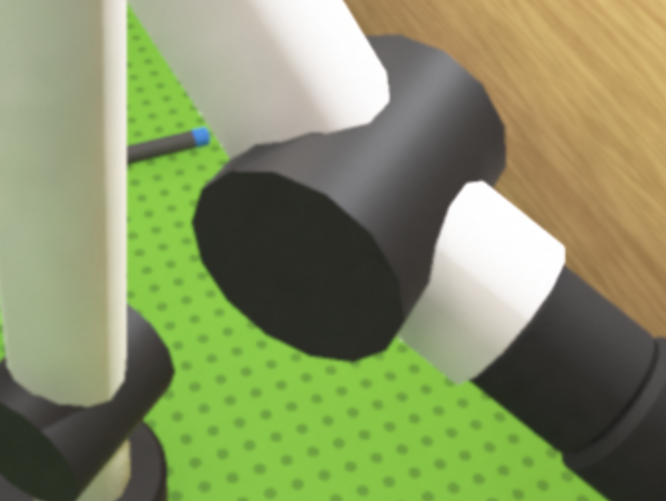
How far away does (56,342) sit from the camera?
0.556m

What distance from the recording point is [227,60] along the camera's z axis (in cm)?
36.2

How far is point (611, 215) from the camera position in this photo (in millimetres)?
918

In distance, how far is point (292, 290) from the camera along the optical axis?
15.33 inches

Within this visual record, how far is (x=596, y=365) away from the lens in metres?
0.391

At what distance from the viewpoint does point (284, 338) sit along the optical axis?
40.9 cm

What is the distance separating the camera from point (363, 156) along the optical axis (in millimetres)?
364
